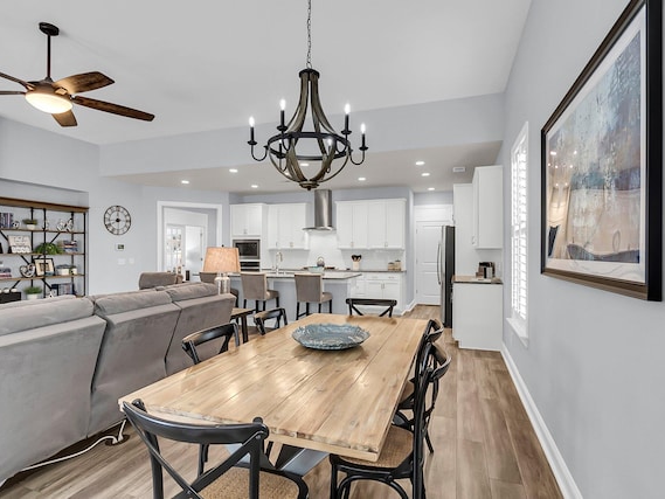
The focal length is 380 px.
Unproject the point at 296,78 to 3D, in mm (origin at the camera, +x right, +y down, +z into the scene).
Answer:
(-372, -1752, 3900)

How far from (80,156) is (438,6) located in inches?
229

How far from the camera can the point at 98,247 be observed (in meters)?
6.40

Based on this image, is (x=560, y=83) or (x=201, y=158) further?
(x=201, y=158)

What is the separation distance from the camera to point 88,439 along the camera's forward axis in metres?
2.51

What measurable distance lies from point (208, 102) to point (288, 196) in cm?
391

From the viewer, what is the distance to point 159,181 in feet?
21.9

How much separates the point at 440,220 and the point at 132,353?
6890 mm

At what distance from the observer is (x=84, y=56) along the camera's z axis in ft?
11.5

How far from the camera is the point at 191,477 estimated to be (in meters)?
2.10

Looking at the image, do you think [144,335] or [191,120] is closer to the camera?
[144,335]

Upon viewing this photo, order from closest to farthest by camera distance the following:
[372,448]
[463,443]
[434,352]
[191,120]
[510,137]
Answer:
1. [372,448]
2. [434,352]
3. [463,443]
4. [510,137]
5. [191,120]

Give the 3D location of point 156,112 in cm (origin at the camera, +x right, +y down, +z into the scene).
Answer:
(-228, -177, 490)

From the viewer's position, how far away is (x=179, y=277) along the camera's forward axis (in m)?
6.07

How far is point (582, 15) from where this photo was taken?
1.72 meters

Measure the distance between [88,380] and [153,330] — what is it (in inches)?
20.1

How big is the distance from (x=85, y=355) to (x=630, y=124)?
2.84 metres

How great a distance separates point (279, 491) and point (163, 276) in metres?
5.29

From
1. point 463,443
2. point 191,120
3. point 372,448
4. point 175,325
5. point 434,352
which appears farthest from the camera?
point 191,120

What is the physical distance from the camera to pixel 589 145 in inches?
61.4

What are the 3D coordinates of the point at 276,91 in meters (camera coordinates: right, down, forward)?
(-0.62, -1.75, 4.21)

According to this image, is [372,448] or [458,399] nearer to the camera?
[372,448]

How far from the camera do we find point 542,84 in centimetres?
247
